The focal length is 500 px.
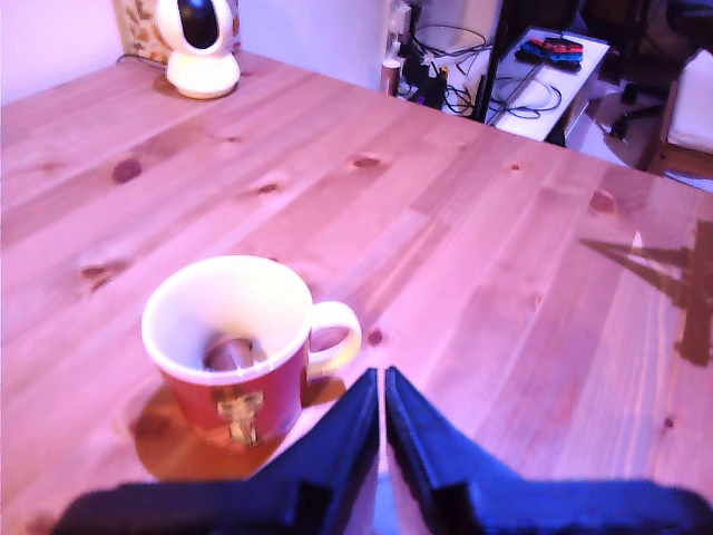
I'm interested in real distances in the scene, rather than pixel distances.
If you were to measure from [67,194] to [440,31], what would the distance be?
1.447 m

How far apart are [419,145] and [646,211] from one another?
0.761 feet

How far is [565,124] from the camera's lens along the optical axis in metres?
1.624

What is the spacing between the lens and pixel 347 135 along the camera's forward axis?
55.6 cm

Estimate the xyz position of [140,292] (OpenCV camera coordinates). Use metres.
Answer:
(-0.159, 0.015, 0.368)

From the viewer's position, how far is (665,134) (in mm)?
1256

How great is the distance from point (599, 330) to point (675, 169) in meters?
1.136

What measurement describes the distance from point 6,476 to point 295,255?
0.755ft

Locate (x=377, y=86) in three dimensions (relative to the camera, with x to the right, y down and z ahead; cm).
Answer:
(4.5, -47.9, 130.2)

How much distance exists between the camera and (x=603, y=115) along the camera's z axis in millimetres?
2355

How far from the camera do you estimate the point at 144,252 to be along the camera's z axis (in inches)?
15.75

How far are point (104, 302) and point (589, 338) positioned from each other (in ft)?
1.133

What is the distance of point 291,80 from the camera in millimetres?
651

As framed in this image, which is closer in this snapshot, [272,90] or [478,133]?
[478,133]

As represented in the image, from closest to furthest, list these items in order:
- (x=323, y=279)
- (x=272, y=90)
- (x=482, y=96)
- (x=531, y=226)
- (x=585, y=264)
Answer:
(x=323, y=279) → (x=585, y=264) → (x=531, y=226) → (x=272, y=90) → (x=482, y=96)

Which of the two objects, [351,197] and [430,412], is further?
[351,197]

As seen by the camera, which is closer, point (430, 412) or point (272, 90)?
point (430, 412)

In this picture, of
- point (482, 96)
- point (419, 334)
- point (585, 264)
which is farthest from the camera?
point (482, 96)

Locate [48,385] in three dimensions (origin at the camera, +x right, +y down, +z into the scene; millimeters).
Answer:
(-189, 69, 307)

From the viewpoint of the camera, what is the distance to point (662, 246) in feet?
1.440

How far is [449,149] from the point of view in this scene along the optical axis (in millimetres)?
545

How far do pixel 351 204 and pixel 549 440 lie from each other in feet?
0.852

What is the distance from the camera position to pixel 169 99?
0.594 m
